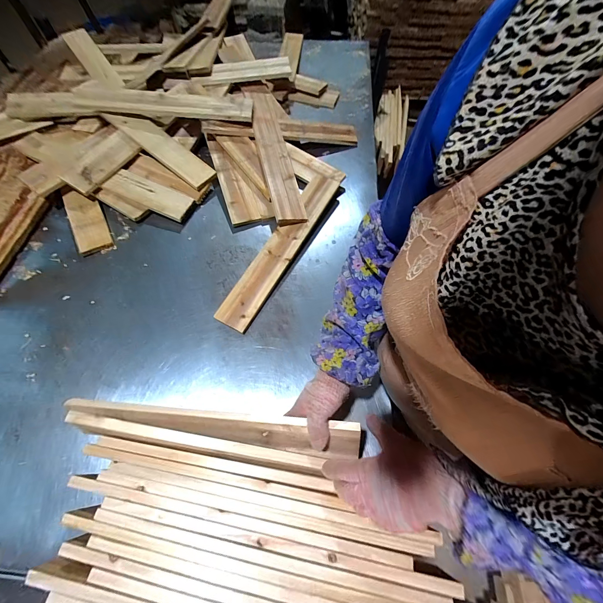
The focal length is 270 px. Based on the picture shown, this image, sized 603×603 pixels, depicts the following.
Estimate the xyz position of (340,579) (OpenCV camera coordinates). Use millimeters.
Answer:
(51, 365, 361)

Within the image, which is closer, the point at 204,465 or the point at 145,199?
the point at 204,465

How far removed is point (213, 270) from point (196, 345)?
0.191 metres

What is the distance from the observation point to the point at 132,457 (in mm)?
424

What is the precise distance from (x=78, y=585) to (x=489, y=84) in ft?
2.187

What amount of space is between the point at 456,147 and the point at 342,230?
0.571 meters

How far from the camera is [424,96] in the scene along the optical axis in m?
1.824

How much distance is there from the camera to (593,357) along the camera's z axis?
0.154 meters

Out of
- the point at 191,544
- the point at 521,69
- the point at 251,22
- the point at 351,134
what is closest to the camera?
the point at 521,69

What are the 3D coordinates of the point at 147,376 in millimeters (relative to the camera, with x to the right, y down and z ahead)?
(-311, 152, 557)

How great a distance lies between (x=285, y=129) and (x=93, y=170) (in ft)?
1.781

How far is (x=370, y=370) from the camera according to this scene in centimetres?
43.8

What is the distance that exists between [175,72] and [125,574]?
1.292 metres

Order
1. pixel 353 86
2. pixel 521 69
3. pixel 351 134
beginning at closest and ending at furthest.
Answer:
pixel 521 69
pixel 351 134
pixel 353 86

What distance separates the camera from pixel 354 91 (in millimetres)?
1028

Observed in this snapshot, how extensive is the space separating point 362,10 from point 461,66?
1.770 m

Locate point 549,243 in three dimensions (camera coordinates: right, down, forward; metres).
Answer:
(0.145, -0.034, 0.161)

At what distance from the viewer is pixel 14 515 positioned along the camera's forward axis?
44.2cm

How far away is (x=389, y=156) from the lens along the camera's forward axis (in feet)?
3.585

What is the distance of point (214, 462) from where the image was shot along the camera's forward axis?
425 millimetres

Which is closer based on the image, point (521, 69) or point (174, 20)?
point (521, 69)

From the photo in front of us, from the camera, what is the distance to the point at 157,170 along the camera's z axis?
78.0 cm

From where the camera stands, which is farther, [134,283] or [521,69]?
[134,283]
